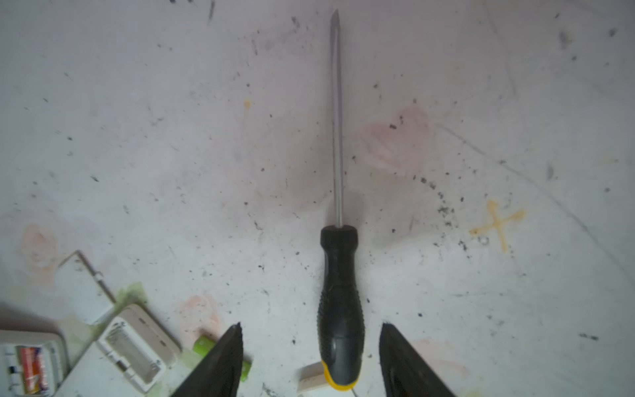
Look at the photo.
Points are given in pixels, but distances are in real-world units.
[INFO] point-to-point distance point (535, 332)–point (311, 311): 5 in
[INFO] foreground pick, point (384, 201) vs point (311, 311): point (384, 201)
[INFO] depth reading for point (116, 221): 6 in
